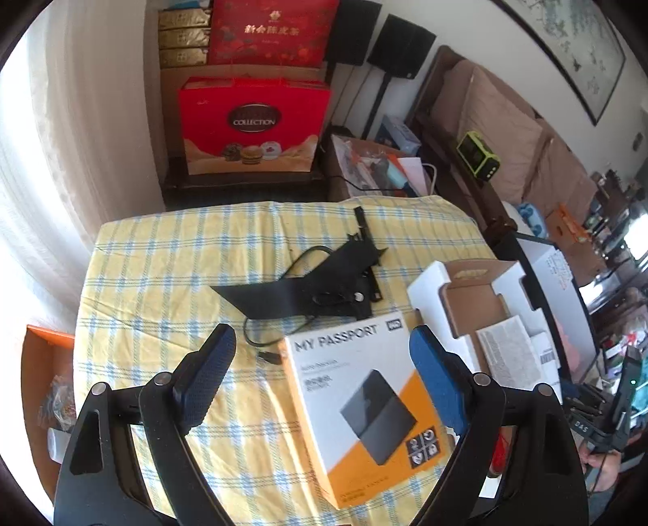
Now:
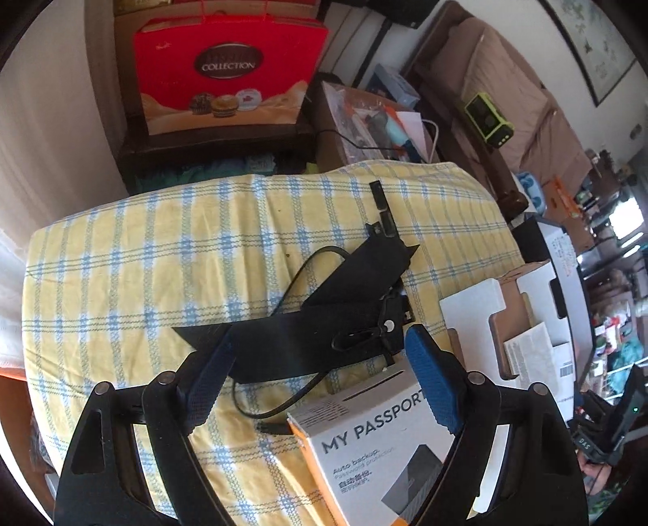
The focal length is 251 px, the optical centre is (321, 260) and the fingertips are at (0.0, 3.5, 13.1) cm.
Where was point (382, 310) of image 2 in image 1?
[353, 284]
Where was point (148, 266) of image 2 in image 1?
[198, 249]
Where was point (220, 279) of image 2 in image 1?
[245, 260]
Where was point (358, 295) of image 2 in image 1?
[336, 275]
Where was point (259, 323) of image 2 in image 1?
[267, 284]
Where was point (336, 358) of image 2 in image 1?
[316, 308]
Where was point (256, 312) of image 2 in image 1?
[267, 280]
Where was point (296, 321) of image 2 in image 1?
[291, 283]
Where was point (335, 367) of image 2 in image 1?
[315, 315]
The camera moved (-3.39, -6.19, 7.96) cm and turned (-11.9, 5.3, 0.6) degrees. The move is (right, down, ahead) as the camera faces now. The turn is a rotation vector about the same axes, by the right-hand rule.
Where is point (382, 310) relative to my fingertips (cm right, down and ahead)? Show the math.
Match in image 1: (353, 284)
Lens distortion: small
Corrected for the turn = (353, 284) rotated by (11.9, -5.3, -0.6) degrees = (330, 231)
Shift in y = 231 − 310 = -79 px
Pixels from centre = 231 − 260 = -29 px
Depth = (focal length × move down − pixels from centre × move ahead) / shift = (251 × (-6.19) − (-29) × 7.96) / (-79) = (-1553.69 − (-230.84)) / (-79) = -1322.85 / (-79) = 16.7 cm
Right of the camera ≈ 4.2 cm
Down from the camera ≈ 3.4 cm
Offset = (right, down, depth) − fingertips = (4.2, 3.4, 16.7) − (0.0, 3.5, 13.1) = (4.2, -0.1, 3.6) cm
Would the fingertips close on that exact spot? no
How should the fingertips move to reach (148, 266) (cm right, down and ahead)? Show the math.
Match in image 1: (198, 249)
Lens distortion: large, but it has little effect on this depth
Corrected for the turn = (198, 249) rotated by (11.9, -5.3, -0.6) degrees = (163, 195)
Shift in y = 195 − 266 = -71 px
Pixels from centre = 195 − 260 = -65 px
Depth = (focal length × move down − pixels from centre × move ahead) / shift = (251 × (-6.19) − (-65) × 7.96) / (-71) = (-1553.69 − (-517.4)) / (-71) = -1036.29 / (-71) = 14.6 cm
Right of the camera ≈ -12.2 cm
Down from the camera ≈ 0.4 cm
Offset = (right, down, depth) − fingertips = (-12.2, 0.4, 14.6) − (0.0, 3.5, 13.1) = (-12.2, -3.1, 1.5) cm
Would the fingertips close on that exact spot? no
